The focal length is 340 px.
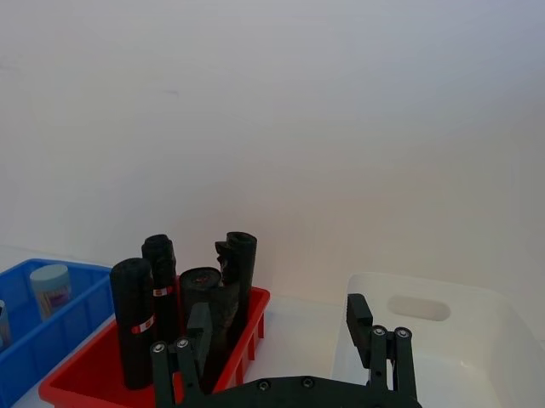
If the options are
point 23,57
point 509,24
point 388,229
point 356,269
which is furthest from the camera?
point 23,57

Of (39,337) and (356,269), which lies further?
(356,269)

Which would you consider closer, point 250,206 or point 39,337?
point 39,337

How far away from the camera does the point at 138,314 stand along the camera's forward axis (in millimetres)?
377

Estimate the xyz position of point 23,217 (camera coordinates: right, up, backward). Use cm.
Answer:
(-55.4, -2.9, -74.3)

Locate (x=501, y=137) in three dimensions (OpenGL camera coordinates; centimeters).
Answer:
(30.2, 8.8, -43.6)

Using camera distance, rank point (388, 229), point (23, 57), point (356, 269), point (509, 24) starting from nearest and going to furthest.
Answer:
point (509, 24) → point (388, 229) → point (356, 269) → point (23, 57)

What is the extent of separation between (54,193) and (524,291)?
0.86 m

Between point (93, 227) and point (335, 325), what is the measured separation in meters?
0.52

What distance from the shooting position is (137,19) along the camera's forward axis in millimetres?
537

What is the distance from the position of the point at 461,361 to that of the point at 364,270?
18.0cm

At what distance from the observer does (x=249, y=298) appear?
47.5 cm

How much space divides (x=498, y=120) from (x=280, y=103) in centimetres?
29.6

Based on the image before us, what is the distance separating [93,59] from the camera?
0.58 metres

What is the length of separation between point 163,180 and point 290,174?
0.24 meters

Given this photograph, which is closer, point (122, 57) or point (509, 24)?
point (509, 24)

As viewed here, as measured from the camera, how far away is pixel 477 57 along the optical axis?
1.373 ft

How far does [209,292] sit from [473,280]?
405 millimetres

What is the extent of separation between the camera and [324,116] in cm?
49.7

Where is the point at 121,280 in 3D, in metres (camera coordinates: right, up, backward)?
(-0.162, -0.083, -0.360)

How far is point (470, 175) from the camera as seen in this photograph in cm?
46.2

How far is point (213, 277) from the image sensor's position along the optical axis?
0.36 metres

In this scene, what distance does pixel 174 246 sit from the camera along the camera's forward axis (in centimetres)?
65.1
